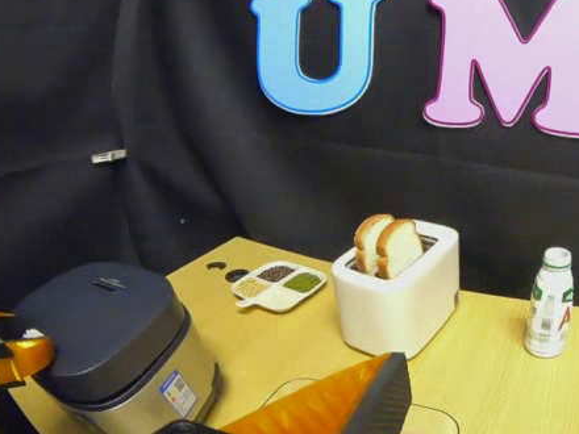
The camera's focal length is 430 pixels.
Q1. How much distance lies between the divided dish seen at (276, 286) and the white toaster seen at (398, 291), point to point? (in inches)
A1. 13.7

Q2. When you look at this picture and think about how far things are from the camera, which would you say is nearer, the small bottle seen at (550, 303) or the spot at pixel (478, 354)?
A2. small bottle seen at (550, 303)

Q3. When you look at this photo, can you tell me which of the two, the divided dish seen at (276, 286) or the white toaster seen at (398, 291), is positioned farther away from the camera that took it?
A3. divided dish

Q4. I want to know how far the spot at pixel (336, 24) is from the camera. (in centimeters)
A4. 76.9

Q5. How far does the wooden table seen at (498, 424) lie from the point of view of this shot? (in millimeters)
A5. 432

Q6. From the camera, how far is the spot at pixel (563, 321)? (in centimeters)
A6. 48.3

